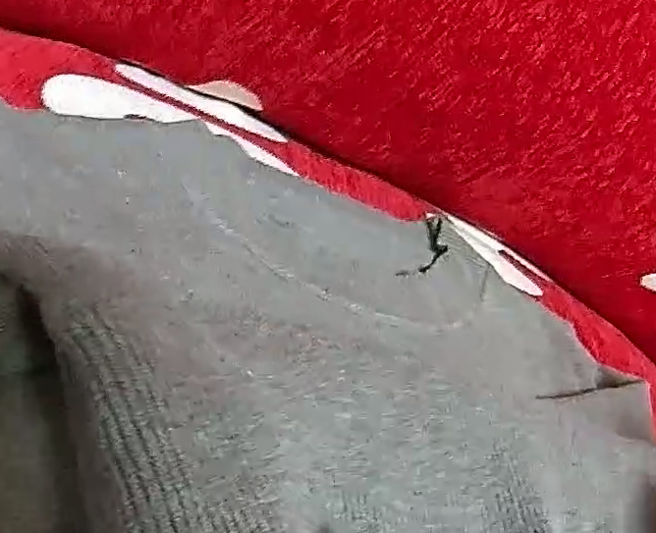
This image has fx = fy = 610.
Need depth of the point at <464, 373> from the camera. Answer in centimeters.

25.6

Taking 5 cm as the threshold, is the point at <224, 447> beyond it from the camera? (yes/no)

Yes.

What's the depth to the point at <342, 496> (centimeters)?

13.3

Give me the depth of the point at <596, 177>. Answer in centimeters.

33.6

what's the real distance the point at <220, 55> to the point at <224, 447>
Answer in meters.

0.226

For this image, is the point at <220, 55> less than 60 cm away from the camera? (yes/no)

Yes.

